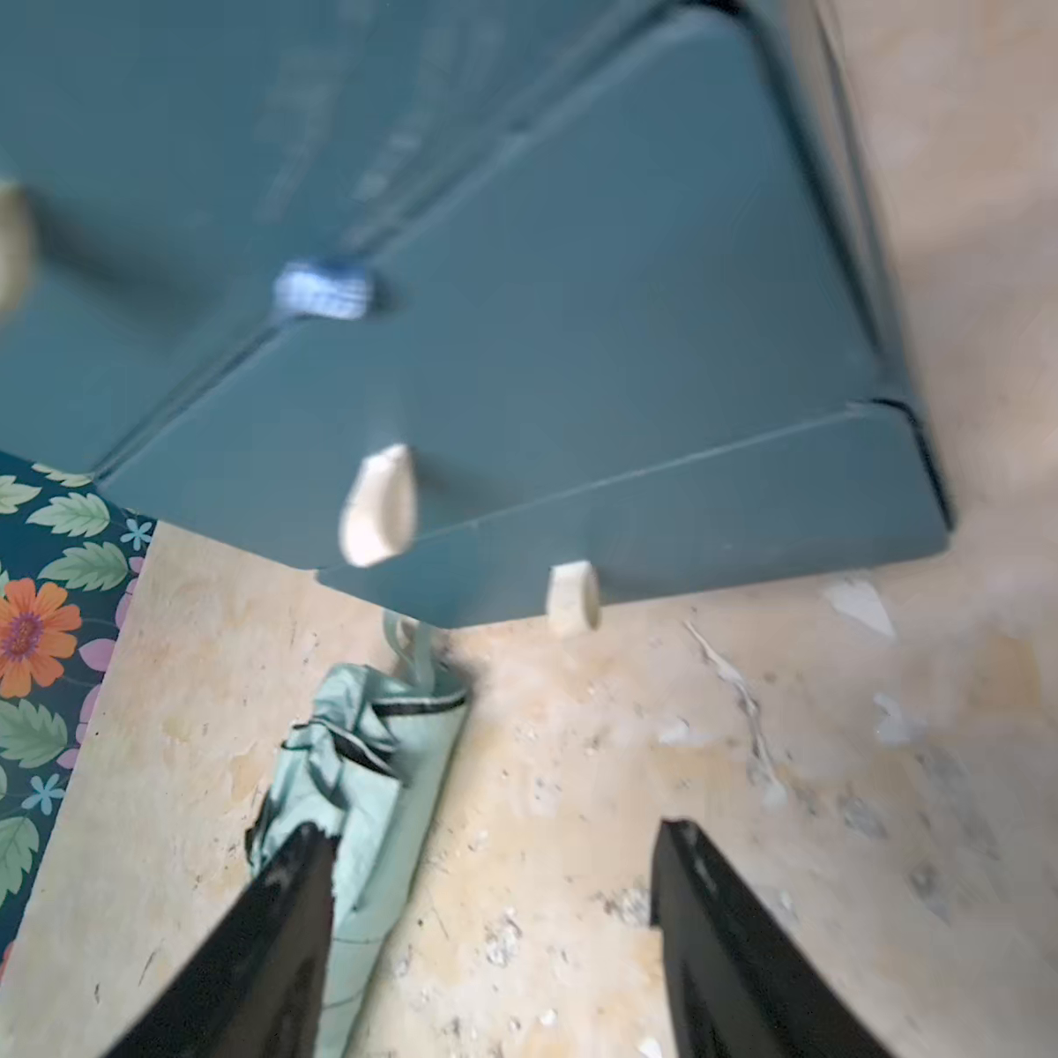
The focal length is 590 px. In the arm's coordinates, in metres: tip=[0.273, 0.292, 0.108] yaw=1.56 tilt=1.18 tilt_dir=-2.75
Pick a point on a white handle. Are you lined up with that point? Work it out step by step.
White handle: at (380, 503)
Where the gripper would land if it went straight down: (733, 879)
Gap right in the picture ≈ -0.010 m
Gap up in the picture ≈ 0.058 m
Picture right, in the arm's axes = (cos(yaw), sin(yaw)) = (cos(1.56), sin(1.56)) = (0.011, 1.000)
Picture up, in the arm's axes = (-sin(yaw), cos(yaw)) = (-1.000, 0.011)
Move = gap right * picture right + gap up * picture up = -0.010 * (0.011, 1.000) + 0.058 * (-1.000, 0.011) = (-0.058, -0.009) m
Goal = tip + move = (0.273, 0.292) + (-0.058, -0.009) = (0.215, 0.283) m
Distance to move = sqrt((-0.058)^2 + (-0.009)^2) = 0.059 m
Lined up (within 0.02 m)? 0.059 >= 0.02, so no
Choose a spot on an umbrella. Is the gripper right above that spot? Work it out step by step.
Umbrella: at (382, 761)
Where the gripper would land if it went straight down: (733, 879)
Gap right in the picture ≈ -0.103 m
Gap up in the picture ≈ 0.035 m
Picture right, in the arm's axes = (cos(yaw), sin(yaw)) = (cos(1.56), sin(1.56)) = (0.011, 1.000)
Picture up, in the arm's axes = (-sin(yaw), cos(yaw)) = (-1.000, 0.011)
Move = gap right * picture right + gap up * picture up = -0.103 * (0.011, 1.000) + 0.035 * (-1.000, 0.011) = (-0.036, -0.103) m
Goal = tip + move = (0.273, 0.292) + (-0.036, -0.103) = (0.237, 0.189) m
Distance to move = sqrt((-0.036)^2 + (-0.103)^2) = 0.109 m
Lined up (within 0.02 m)? 0.109 >= 0.02, so no
